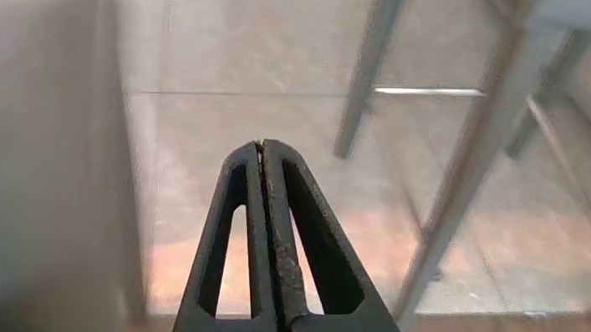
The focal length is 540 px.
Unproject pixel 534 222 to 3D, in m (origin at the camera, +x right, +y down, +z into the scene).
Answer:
(0.476, 0.115, 1.167)

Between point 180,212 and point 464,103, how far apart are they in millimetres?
813

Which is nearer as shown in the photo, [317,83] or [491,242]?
[491,242]

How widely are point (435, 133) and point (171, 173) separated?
634 mm

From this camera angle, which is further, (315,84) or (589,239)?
(315,84)

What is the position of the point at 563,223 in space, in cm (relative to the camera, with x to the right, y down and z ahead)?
(53.7, 11.7, 117.9)

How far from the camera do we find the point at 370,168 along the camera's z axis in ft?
3.99

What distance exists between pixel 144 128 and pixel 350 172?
18.55 inches

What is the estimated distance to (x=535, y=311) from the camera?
1004 mm

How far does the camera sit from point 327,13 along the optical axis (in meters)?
1.70

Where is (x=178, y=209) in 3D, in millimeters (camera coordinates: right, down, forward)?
(-231, 86, 1044)

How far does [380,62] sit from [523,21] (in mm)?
484

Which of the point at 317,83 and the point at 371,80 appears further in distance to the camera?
the point at 317,83

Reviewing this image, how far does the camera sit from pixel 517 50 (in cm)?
60.7

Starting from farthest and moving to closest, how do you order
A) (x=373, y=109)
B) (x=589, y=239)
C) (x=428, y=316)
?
1. (x=373, y=109)
2. (x=589, y=239)
3. (x=428, y=316)

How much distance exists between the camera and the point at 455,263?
105.6cm

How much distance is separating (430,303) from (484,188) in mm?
350

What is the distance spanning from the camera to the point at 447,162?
1.27m

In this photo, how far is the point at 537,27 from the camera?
587 millimetres

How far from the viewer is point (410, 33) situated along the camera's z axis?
1682mm

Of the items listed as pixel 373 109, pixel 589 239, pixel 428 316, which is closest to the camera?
pixel 428 316

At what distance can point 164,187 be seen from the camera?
1.08 metres

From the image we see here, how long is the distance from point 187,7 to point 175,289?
1010mm
